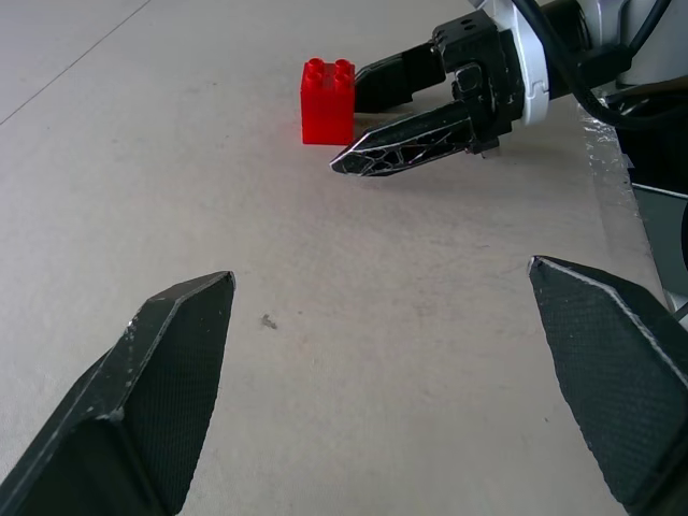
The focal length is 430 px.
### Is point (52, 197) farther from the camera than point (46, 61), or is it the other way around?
It would be point (46, 61).

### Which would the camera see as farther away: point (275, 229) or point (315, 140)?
Point (315, 140) is farther.

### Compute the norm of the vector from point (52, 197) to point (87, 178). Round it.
Looks like 0.02 m.

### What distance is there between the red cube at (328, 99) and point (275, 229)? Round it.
Around 0.08 m, point to point.

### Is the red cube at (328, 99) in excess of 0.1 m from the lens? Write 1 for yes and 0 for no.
1

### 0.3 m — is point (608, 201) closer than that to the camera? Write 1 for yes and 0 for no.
1

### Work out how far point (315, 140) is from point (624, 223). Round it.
Approximately 0.18 m.

